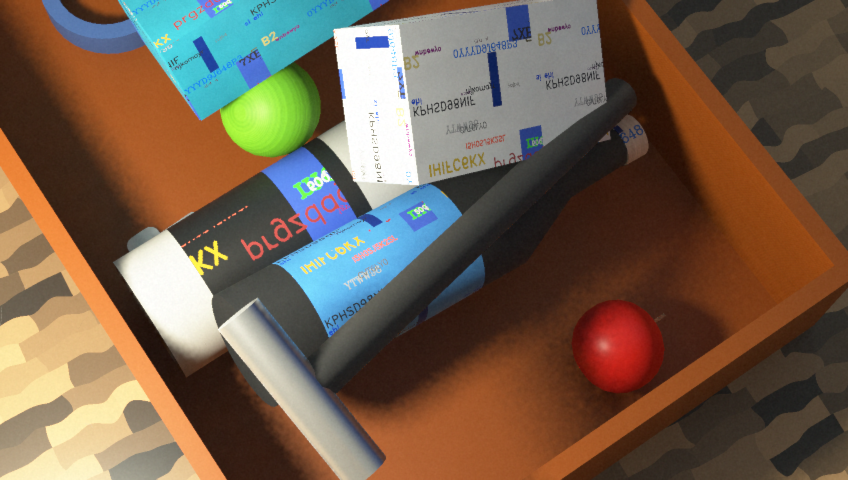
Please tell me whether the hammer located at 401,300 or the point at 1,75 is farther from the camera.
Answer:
point at 1,75
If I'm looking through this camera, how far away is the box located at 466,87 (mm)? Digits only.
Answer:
922
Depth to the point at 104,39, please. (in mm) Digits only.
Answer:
1099
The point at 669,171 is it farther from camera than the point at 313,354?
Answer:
yes
